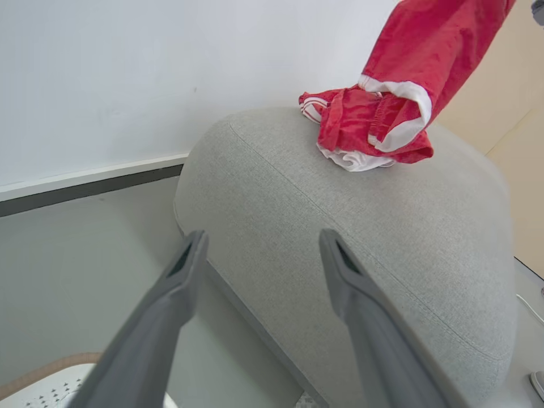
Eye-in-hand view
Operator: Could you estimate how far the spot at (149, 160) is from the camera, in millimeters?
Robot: 690mm
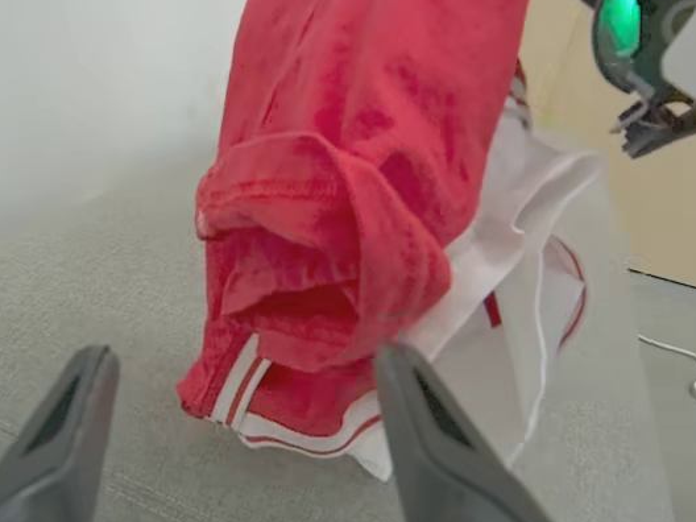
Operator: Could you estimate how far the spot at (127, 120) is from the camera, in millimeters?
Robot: 1014mm
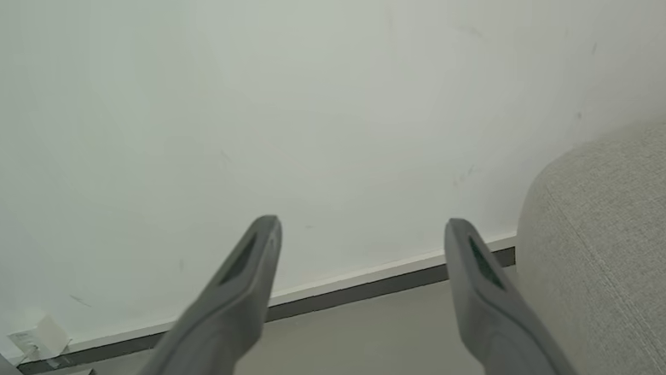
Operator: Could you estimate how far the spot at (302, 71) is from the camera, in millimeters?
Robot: 638mm
